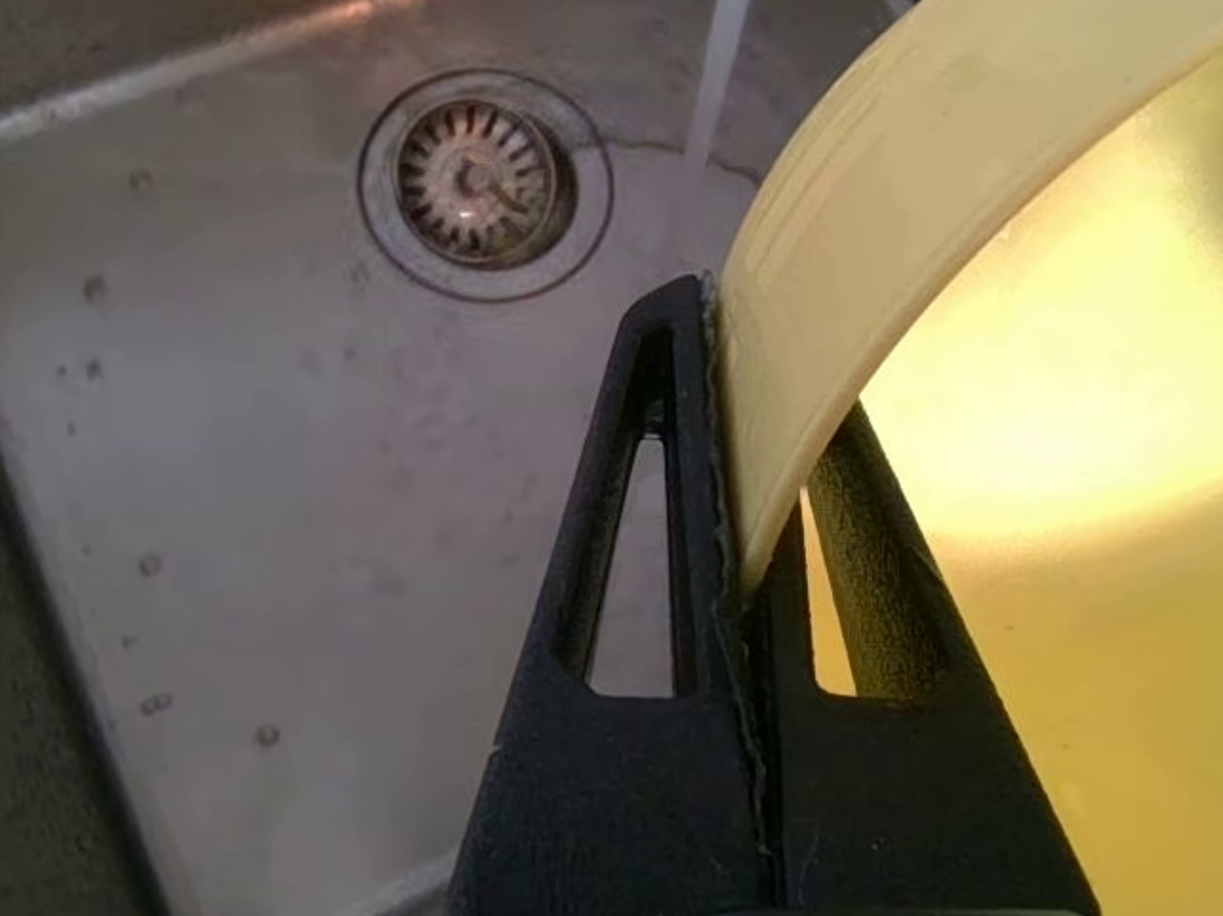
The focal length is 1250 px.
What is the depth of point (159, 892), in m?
0.459
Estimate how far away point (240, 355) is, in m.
0.524
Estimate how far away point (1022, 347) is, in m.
0.159
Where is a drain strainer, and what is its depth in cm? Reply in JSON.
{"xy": [481, 166], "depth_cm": 56.2}
